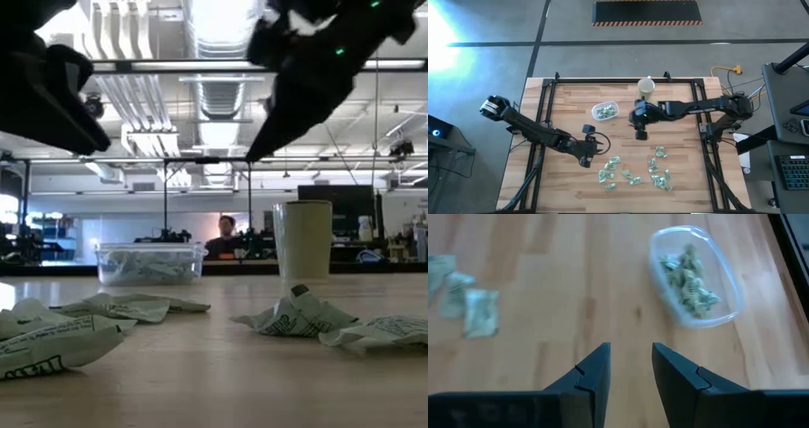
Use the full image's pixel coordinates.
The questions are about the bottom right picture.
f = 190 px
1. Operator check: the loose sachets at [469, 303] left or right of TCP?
Left.
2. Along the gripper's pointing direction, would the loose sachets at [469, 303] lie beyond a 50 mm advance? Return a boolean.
True
